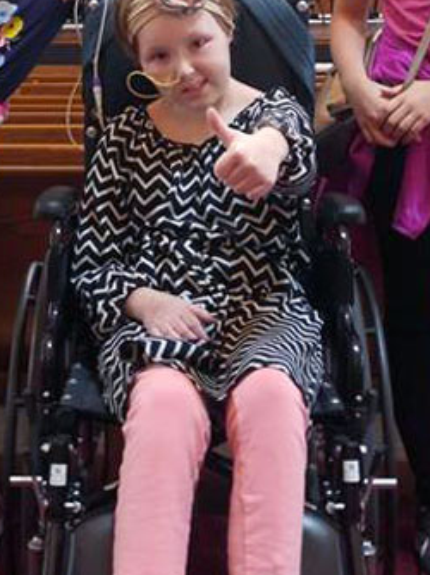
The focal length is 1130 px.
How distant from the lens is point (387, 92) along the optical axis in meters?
1.72

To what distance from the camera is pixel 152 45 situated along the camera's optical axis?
1.50 metres

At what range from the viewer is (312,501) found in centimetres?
144

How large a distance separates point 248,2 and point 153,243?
1.44ft

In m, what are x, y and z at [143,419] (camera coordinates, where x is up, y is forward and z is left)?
(-0.16, 1.36, 0.09)

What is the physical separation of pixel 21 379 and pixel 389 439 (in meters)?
0.54

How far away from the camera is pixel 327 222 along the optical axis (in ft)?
5.24

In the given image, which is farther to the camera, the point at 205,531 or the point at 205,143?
the point at 205,531

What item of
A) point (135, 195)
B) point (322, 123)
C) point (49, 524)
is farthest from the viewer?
point (322, 123)

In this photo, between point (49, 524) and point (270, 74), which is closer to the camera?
point (49, 524)

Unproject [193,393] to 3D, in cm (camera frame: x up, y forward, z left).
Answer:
(-13, 141, 3)

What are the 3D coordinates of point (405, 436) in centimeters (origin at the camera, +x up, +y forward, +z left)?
(-24, 189, -31)

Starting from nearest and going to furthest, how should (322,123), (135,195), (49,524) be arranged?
(49,524)
(135,195)
(322,123)

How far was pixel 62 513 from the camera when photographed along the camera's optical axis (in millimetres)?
1372

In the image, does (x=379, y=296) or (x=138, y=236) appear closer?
(x=138, y=236)

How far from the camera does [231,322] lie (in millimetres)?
1556

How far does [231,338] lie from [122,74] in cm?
46

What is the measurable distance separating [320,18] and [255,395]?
4881mm

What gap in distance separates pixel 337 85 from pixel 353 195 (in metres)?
0.19

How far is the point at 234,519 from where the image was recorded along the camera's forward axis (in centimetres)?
134

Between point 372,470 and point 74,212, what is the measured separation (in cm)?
57

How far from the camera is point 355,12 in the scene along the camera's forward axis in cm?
185

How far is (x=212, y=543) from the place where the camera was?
2050mm
